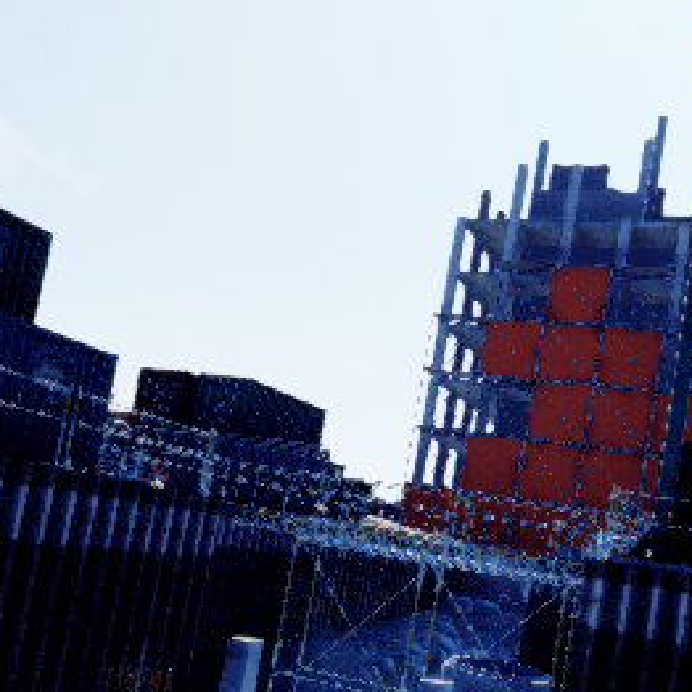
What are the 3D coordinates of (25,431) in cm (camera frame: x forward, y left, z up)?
(1691, 592, -178)

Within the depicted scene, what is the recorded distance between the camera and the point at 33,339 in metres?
17.1

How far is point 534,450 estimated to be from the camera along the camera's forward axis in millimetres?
53630

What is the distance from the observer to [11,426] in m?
16.7

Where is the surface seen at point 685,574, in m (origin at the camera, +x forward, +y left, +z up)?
(13.53, -5.87, -3.95)

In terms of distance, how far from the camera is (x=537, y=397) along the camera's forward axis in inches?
2152

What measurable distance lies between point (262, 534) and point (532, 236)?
4211 centimetres

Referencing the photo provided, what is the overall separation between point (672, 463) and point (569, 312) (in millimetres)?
41654

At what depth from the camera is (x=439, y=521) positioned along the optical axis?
55.2 metres

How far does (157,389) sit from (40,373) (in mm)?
19848

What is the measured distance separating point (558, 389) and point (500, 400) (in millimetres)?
8283

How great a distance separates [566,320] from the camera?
55259mm

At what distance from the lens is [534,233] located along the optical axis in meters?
62.5

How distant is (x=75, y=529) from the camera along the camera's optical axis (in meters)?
14.8

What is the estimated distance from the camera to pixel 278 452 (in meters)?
31.7

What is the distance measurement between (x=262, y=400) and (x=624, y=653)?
2372 centimetres

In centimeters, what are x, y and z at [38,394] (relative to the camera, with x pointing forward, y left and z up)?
(1723, 574, -110)

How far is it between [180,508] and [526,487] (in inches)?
1560
